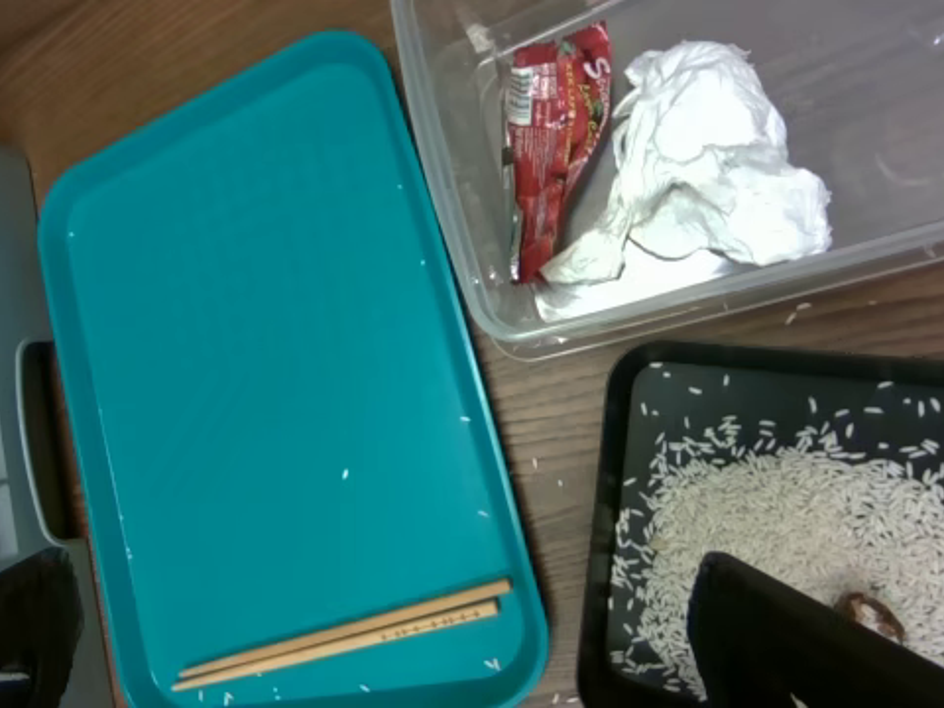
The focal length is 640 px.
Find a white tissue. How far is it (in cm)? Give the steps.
Position in the image: (712, 193)
Edge pixels: (667, 51), (688, 255)
Apparent span = sqrt((688 - 667)^2 + (255 - 51)^2) = 205 px
Real span ≈ 9.5 cm
Distance = focal length * real span / apparent span = 640 * 9.5 / 205 = 29.7 cm
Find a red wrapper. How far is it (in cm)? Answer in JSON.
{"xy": [559, 71], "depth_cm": 33.1}
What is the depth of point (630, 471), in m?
0.329
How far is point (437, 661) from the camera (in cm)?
36.5
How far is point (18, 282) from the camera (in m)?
0.482
